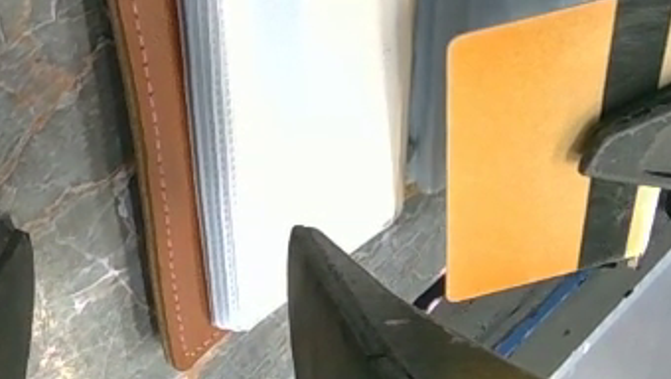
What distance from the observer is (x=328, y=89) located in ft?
0.572

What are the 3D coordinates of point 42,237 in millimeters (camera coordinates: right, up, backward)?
(-53, -9, -148)

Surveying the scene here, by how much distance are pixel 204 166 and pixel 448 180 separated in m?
0.067

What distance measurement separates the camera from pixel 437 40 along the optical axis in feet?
0.650

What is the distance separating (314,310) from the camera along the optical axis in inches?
4.71

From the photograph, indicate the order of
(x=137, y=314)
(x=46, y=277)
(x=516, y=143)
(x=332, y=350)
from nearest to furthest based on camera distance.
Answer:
(x=332, y=350), (x=46, y=277), (x=137, y=314), (x=516, y=143)

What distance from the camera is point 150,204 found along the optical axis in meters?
0.157

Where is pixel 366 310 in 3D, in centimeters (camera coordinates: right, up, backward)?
(0.3, -1.5, -10.7)

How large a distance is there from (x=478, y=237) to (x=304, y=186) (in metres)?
0.055

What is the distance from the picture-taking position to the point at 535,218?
0.218 meters

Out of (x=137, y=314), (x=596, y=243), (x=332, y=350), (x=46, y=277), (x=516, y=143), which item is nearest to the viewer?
(x=332, y=350)

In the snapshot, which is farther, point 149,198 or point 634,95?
point 634,95

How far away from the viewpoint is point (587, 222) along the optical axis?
22.3 cm

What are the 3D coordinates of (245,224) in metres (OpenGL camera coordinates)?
(-0.019, -0.007, -0.172)

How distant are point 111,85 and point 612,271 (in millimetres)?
299

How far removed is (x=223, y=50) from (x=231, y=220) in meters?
0.038

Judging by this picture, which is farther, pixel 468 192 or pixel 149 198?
pixel 468 192

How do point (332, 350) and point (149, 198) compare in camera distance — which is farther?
point (149, 198)

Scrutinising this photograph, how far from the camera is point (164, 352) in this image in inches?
7.19

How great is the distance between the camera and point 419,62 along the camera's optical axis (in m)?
0.199

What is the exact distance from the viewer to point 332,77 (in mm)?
173

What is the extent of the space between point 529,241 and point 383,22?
0.242 feet

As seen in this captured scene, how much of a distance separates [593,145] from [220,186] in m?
0.090
